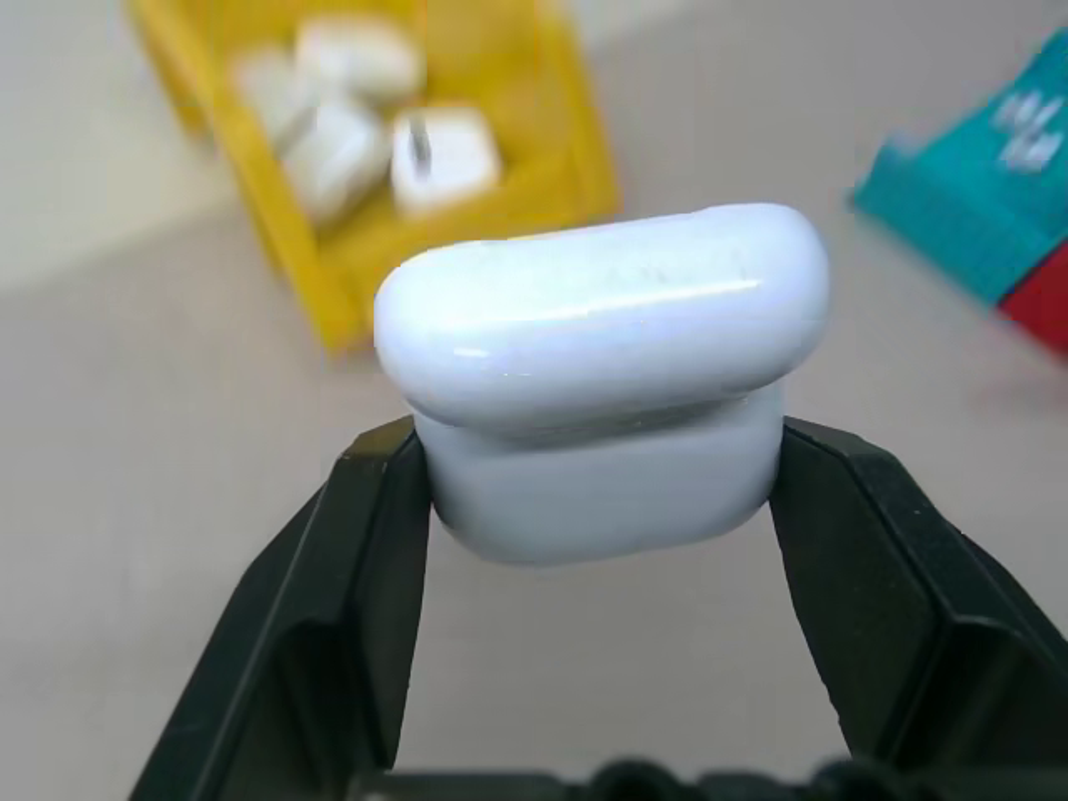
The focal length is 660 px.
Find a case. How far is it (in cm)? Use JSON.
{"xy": [601, 376], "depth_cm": 7.0}
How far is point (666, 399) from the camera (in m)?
0.074
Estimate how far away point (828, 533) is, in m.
0.077
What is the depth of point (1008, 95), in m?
0.283
